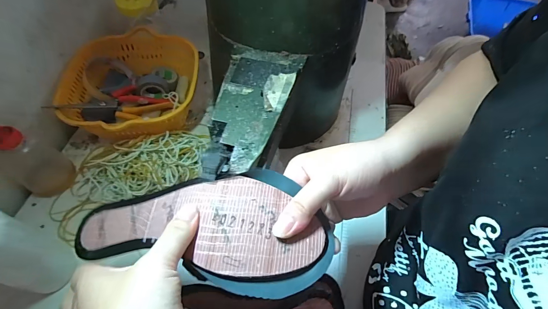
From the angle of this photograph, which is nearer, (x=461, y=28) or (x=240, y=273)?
(x=240, y=273)

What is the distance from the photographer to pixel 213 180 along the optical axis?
256 mm

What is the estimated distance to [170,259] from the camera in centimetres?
19.4

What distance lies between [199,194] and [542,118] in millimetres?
234

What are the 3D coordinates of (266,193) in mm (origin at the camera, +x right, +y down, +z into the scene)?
(-7, 33, 252)

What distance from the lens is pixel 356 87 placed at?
23.28 inches

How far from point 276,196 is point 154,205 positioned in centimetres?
10.8

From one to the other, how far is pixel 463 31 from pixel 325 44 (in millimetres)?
1901

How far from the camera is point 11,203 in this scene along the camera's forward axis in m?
0.41

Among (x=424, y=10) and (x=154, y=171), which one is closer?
(x=154, y=171)

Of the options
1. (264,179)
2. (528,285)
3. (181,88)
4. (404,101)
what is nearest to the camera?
(528,285)

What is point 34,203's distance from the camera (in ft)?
1.42

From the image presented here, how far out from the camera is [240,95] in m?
0.32

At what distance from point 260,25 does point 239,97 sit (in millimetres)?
86

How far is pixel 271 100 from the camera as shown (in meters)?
0.32

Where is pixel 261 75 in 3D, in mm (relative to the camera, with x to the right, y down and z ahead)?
(-14, -88, 339)

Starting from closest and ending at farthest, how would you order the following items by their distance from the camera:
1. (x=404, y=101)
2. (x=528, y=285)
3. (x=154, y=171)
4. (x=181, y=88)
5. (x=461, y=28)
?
(x=528, y=285) < (x=154, y=171) < (x=181, y=88) < (x=404, y=101) < (x=461, y=28)

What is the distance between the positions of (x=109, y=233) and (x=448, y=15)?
2195 millimetres

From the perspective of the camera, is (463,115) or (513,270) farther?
(463,115)

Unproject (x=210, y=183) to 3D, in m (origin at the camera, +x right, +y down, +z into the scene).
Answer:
(-0.054, 0.025, 0.256)

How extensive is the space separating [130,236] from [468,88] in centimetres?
35.0

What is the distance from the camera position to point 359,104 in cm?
57.0

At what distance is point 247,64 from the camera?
1.146ft
